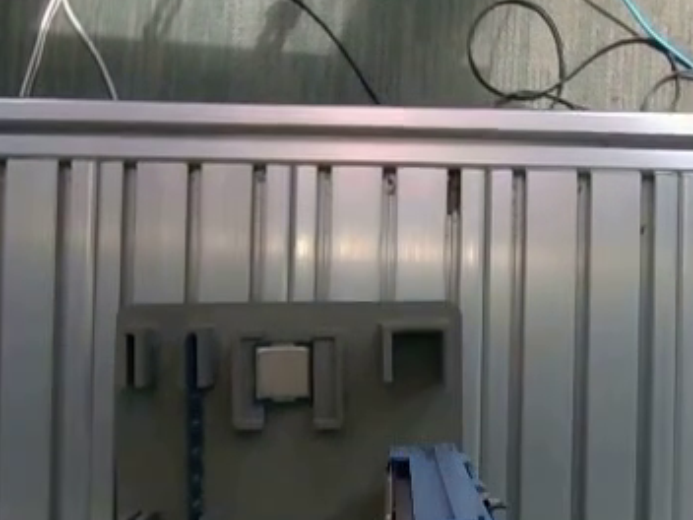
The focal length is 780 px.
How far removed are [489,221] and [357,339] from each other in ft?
0.359

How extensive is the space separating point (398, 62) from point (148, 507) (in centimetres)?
104.4

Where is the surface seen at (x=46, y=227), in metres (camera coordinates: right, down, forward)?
(-0.184, -0.019, 0.496)

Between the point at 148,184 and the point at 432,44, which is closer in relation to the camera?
the point at 148,184

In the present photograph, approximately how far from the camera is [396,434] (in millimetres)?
460

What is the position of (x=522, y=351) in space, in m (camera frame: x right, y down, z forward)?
(0.109, 0.057, 0.473)

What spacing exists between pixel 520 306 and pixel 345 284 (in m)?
0.109

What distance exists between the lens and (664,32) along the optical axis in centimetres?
135.2

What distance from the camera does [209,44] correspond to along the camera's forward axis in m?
1.386

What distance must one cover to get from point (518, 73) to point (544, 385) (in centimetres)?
98.6

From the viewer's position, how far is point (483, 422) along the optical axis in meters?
0.468

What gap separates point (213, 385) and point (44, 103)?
0.672ft

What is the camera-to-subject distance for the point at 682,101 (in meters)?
1.335

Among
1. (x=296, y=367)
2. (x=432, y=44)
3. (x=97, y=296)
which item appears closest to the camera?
(x=296, y=367)

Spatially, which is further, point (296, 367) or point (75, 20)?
point (75, 20)

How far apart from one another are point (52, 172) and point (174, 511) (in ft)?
0.723

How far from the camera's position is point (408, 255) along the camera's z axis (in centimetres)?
48.2

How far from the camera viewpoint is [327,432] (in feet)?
1.517

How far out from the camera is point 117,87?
1.387m

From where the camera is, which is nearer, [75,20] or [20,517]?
[20,517]

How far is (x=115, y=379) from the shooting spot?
483mm

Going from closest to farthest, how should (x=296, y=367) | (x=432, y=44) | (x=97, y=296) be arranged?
(x=296, y=367) < (x=97, y=296) < (x=432, y=44)

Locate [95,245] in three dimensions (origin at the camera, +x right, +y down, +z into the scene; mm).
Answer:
(-154, -8, 494)
